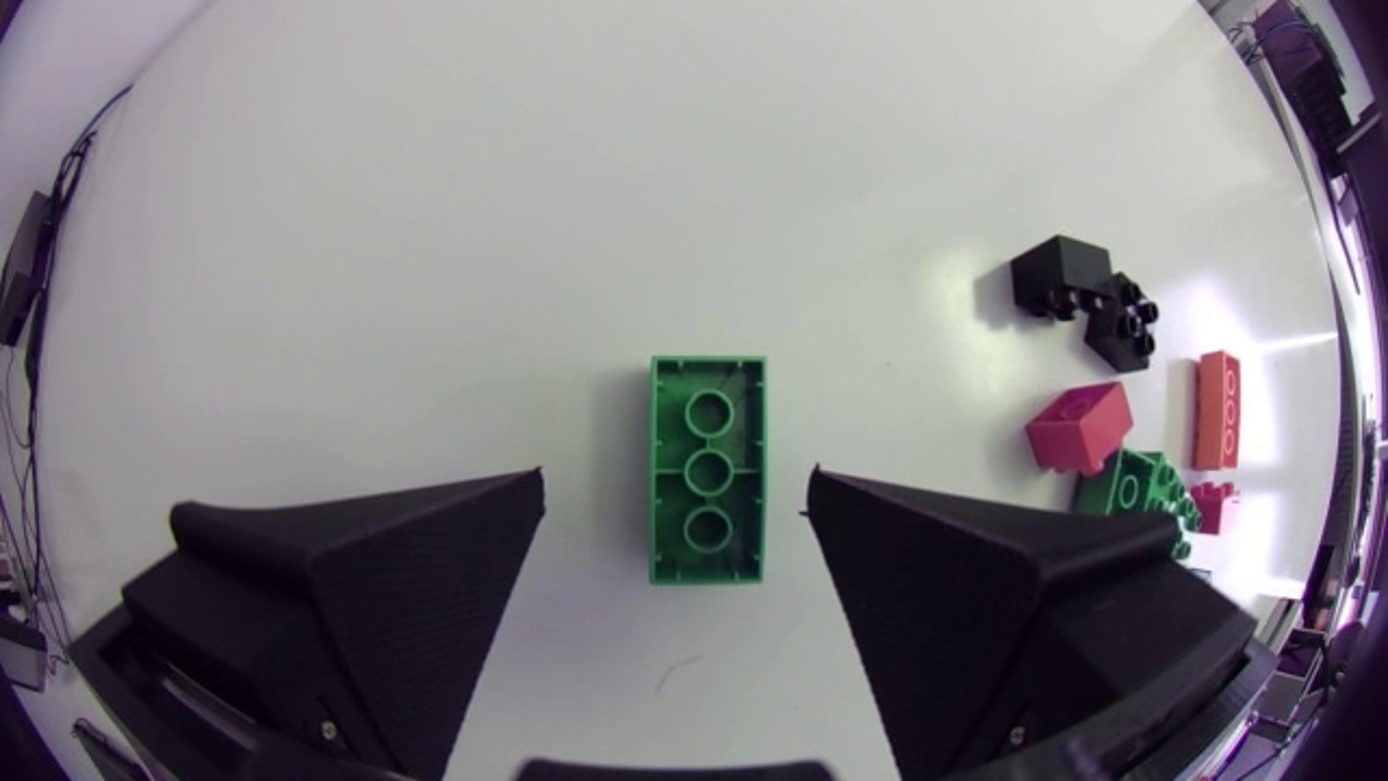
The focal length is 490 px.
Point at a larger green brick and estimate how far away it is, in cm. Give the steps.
Pixel: (705, 389)
Edge pixels: (707, 359), (707, 582)
Apparent size = 582 − 359 = 223 px
Real size ≈ 6.2 cm
Distance = focal length × real size / apparent size = 490 × 6.2 / 223 = 13.6 cm
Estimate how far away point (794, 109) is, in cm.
16.8
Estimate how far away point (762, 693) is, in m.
0.139
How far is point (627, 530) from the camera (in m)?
0.148
